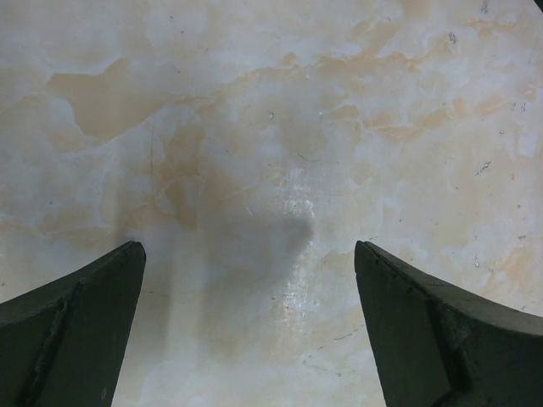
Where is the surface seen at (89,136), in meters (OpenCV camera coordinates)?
(-0.072, -0.027, 0.140)

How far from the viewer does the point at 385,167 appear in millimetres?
183

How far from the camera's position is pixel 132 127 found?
0.476 ft

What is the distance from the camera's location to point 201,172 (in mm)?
156

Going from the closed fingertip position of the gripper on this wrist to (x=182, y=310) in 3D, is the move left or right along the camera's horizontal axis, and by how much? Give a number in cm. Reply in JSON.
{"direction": "left", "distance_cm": 3.0}

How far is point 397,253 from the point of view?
0.626ft

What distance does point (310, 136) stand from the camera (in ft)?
0.555

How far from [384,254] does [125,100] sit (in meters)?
0.116

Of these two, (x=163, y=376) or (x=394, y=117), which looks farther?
(x=394, y=117)

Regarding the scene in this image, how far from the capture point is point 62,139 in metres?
0.138

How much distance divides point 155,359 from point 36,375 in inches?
3.67

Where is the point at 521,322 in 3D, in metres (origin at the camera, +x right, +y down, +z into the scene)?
(0.052, 0.025, 0.079)

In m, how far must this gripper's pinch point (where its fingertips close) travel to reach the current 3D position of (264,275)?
0.026

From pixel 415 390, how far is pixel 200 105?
12.5 centimetres

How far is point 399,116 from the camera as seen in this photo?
182mm

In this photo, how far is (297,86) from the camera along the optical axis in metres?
0.164

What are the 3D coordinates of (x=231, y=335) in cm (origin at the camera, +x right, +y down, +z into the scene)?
(-1.9, 6.1, 16.8)

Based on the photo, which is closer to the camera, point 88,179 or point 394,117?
point 88,179

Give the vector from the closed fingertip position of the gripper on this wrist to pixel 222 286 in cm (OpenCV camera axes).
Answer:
(-1.2, 1.8, 1.5)

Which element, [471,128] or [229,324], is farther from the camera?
[471,128]

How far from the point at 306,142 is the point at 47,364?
0.424ft

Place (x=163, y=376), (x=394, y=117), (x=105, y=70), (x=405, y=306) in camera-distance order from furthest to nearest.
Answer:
(x=394, y=117)
(x=163, y=376)
(x=105, y=70)
(x=405, y=306)

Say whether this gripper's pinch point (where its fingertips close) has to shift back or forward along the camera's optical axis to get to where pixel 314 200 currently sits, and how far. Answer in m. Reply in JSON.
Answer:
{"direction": "forward", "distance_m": 0.024}

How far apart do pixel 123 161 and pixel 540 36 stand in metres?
0.223

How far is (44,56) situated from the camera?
132mm

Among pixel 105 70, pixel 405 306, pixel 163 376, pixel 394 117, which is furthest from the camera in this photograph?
pixel 394 117

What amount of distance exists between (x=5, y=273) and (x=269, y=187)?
4.45 inches
